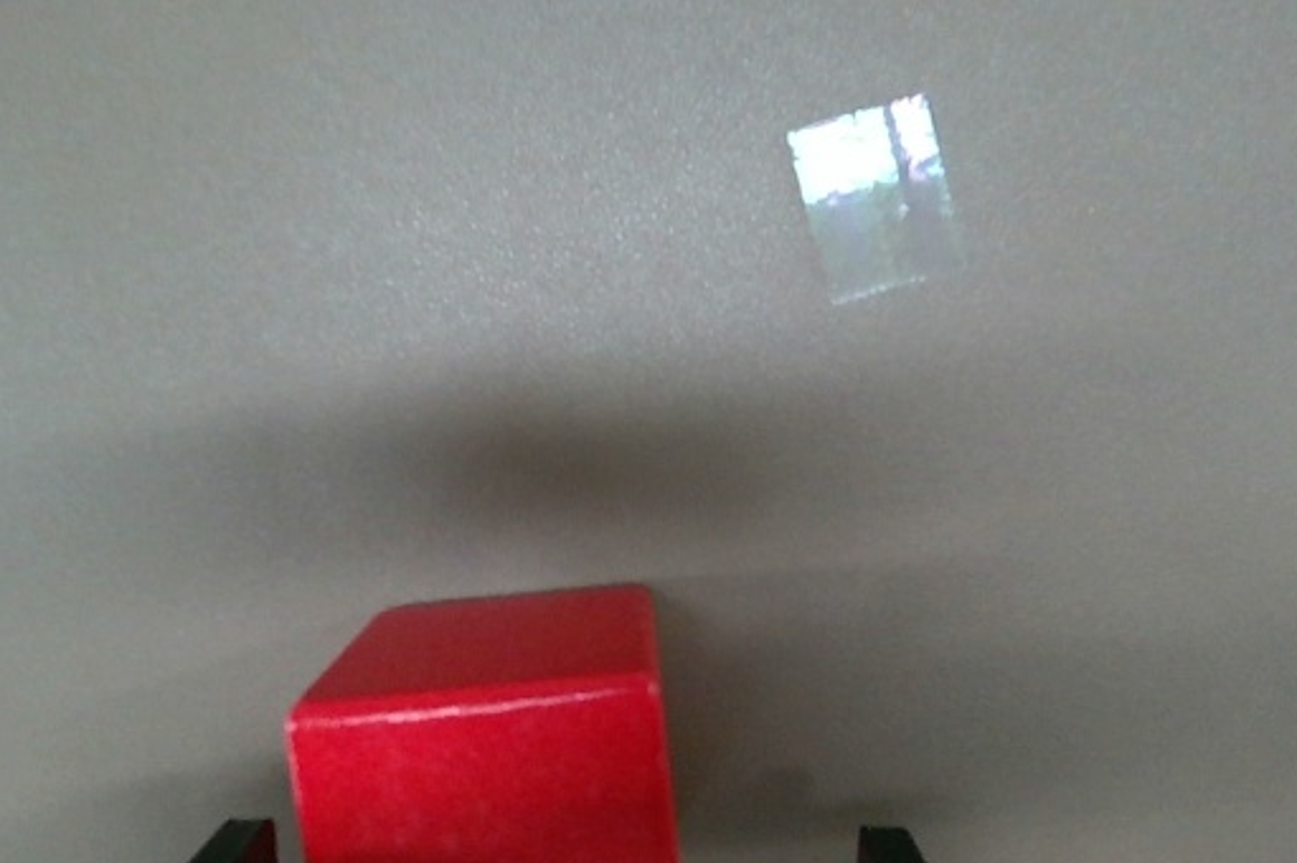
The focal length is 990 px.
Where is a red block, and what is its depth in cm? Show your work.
Pixel: (480, 750)
Opposite edges: (304, 833), (670, 796)
Size in pixels = sqrt((670 - 304)**2 + (833 - 796)**2) = 368 px
Physical size ~ 4.8 cm
Depth = focal length * physical size / size in pixels = 990 * 4.8 / 368 = 12.9 cm
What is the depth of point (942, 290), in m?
0.167
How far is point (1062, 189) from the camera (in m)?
0.165
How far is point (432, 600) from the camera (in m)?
0.173
